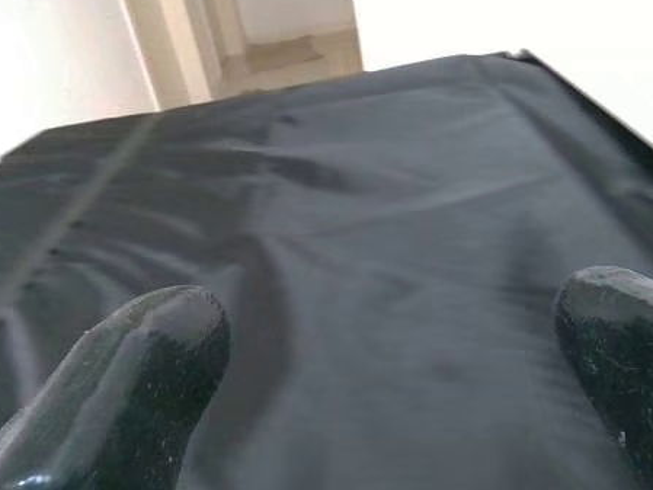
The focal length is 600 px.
Input: Check: the spot at pixel (x=634, y=368) nearer than 40 mm to camera?
Output: No.
Input: What's the as-the-crow-flies distance from the spot at pixel (x=597, y=361) to the spot at pixel (x=581, y=292)?
Output: 11 mm.
Input: Is the camera more than 200 mm away from the spot at pixel (x=581, y=292)?
Output: No.
Input: Along the viewing direction, how far away is the spot at pixel (x=101, y=367)?
Output: 70 mm.
Input: How much is the distance from the spot at pixel (x=645, y=324) to the spot at pixel (x=634, y=368)?
Output: 7 mm.
Input: If I drew a straight line from the spot at pixel (x=211, y=375) to the spot at pixel (x=101, y=367), how long would it be?
Output: 28 mm.
